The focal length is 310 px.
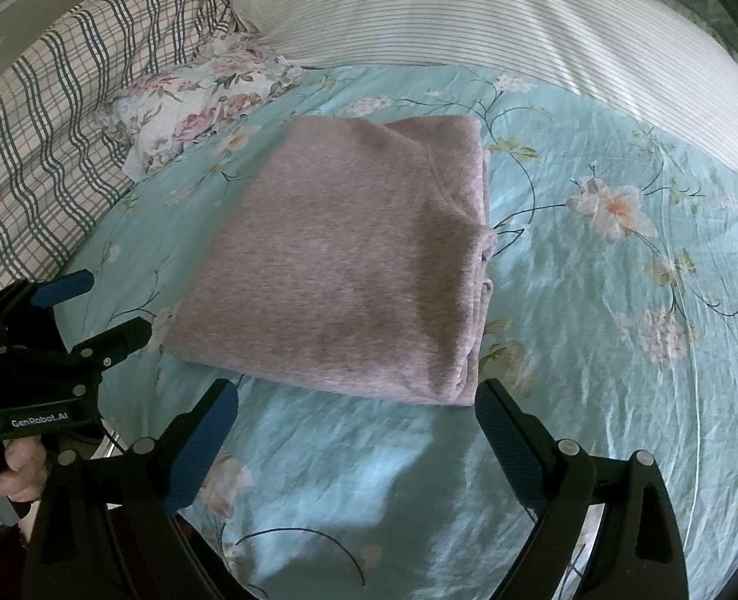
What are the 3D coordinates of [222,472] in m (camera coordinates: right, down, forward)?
(-0.094, 0.114, 0.165)

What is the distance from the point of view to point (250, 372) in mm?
182

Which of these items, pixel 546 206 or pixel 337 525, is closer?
pixel 337 525

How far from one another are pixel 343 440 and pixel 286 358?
0.06m

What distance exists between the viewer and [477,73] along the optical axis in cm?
40.1

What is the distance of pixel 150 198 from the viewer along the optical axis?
0.41 meters

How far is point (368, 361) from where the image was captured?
0.17 m

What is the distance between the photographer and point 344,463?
0.16 meters

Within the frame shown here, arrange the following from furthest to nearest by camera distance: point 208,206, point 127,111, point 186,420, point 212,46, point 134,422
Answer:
point 212,46 > point 127,111 > point 208,206 > point 134,422 > point 186,420

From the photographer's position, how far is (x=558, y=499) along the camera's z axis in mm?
51

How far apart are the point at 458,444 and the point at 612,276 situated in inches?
7.21

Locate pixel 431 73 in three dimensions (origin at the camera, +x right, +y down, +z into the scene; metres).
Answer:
(0.114, -0.394, 0.430)

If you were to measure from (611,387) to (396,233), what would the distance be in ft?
0.59

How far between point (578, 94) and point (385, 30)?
37.1cm

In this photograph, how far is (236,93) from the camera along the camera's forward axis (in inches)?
20.01

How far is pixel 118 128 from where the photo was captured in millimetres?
417

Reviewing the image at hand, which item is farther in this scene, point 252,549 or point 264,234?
point 264,234

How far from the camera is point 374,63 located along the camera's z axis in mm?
501

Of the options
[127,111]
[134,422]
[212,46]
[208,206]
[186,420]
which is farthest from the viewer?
[212,46]

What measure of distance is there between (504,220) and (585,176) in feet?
0.47

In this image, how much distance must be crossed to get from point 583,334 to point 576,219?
140 mm

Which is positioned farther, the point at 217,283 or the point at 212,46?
the point at 212,46

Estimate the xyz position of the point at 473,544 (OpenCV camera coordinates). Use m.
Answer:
(0.055, 0.125, 0.116)
